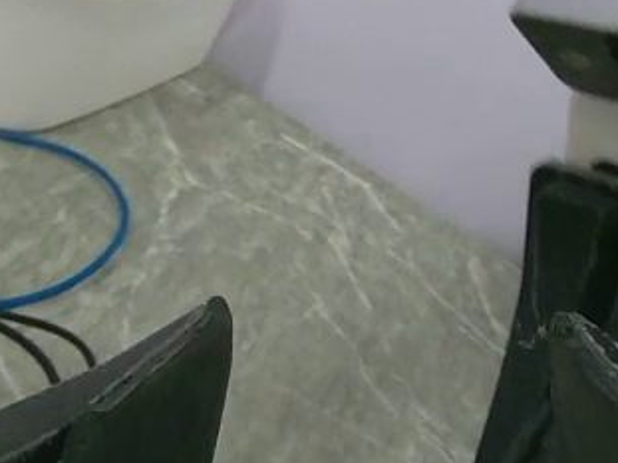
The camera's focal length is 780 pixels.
Relative to the camera, the surface at (x=541, y=235) sits at a depth of 192 mm.
The real-world distance between the surface at (x=477, y=350) and the surface at (x=120, y=243) is approximately 298 mm.
The distance between the lens and the surface at (x=195, y=22) is 708 mm.
The distance between the lens and the surface at (x=477, y=350) is 643 mm.
Along the viewing axis, the surface at (x=394, y=209) lies beyond the surface at (x=239, y=462) by 279 mm.
The surface at (x=148, y=225) appears at a camera distance of 603 mm.
From the viewpoint of this photo, the surface at (x=120, y=243) is 561 mm away.
